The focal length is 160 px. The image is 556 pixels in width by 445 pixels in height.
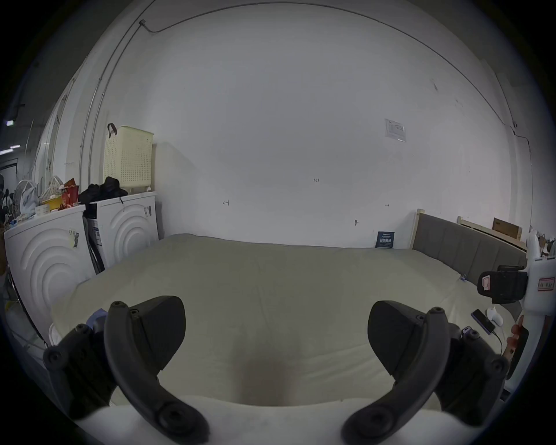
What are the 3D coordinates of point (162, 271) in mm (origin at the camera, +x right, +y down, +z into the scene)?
(-543, 225, 628)

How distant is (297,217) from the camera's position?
1.167 m

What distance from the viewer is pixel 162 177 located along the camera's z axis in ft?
3.717

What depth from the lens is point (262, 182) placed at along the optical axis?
1.125 metres

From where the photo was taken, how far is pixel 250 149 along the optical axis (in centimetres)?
107.6

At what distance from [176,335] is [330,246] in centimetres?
123.4

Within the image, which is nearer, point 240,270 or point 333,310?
point 333,310

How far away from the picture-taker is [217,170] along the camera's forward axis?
1115 mm

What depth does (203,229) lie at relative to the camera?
1.212 meters

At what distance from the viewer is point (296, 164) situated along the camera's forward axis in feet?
3.578

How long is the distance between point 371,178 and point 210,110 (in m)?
1.345

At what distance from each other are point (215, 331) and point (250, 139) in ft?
3.712

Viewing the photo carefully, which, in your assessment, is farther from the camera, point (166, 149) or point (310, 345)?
point (166, 149)

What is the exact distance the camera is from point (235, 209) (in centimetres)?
117.1

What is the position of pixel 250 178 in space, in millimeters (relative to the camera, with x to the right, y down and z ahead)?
(-199, -312, 1122)

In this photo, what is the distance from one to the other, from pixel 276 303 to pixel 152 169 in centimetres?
145.4

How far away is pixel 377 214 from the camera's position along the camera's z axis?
1144 millimetres

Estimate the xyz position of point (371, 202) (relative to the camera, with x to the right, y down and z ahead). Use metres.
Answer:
(0.710, -0.159, 1.127)

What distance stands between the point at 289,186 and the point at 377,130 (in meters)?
0.854

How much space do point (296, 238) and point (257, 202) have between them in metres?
0.387

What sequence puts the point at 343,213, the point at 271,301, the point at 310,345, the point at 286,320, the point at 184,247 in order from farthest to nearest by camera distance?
the point at 343,213, the point at 184,247, the point at 271,301, the point at 286,320, the point at 310,345

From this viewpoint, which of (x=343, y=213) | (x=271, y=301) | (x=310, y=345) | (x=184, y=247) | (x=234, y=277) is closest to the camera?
(x=310, y=345)
